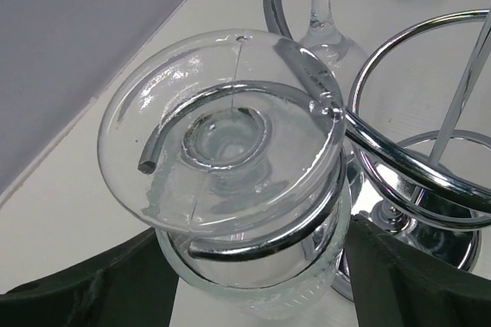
Fingertips to the small loop holder located at x=259, y=89: how far?
(A) 0.016 metres
(B) 0.035 metres
(C) 0.007 metres
(D) 0.075 metres
Answer: D
